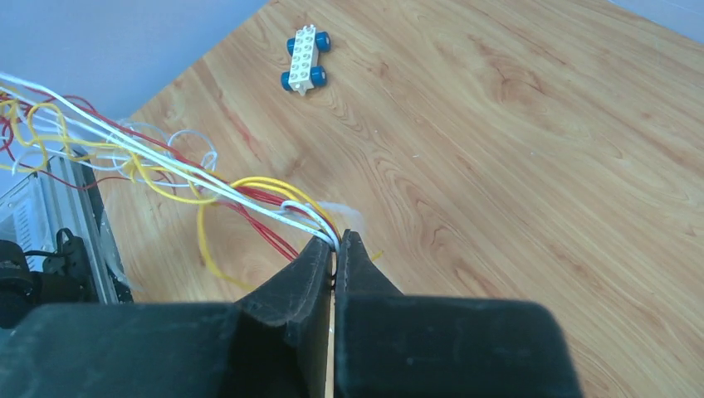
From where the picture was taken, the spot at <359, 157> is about 449 mm away.
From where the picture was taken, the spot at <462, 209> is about 385 mm away.
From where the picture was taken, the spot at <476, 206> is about 381 mm away.
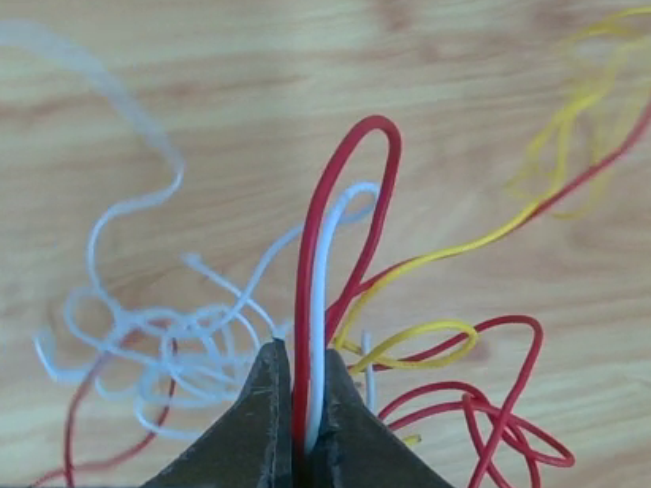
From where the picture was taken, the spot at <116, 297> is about 290 mm away.
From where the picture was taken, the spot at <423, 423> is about 327 mm away.
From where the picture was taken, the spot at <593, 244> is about 346 mm away.
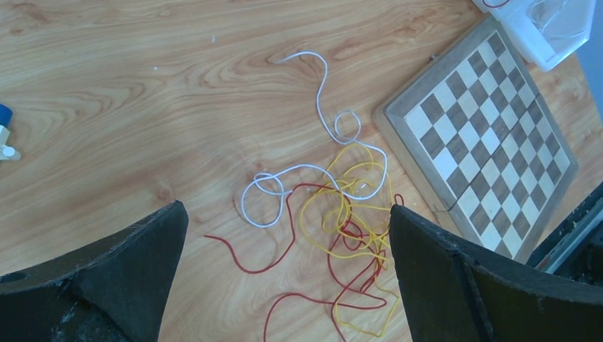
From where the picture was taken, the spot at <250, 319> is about 320 mm away.
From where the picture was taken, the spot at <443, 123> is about 442 mm away.
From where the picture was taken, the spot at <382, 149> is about 422 mm away.
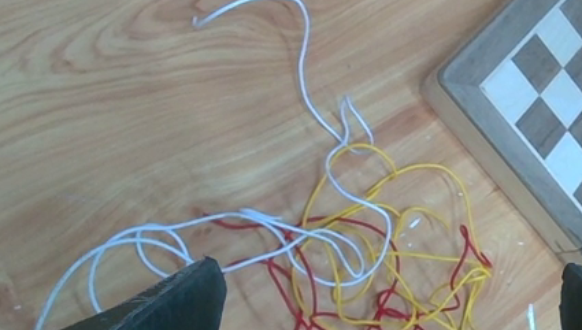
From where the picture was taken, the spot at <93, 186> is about 300 mm away.
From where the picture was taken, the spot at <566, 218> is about 348 mm away.
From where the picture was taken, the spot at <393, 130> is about 353 mm away.
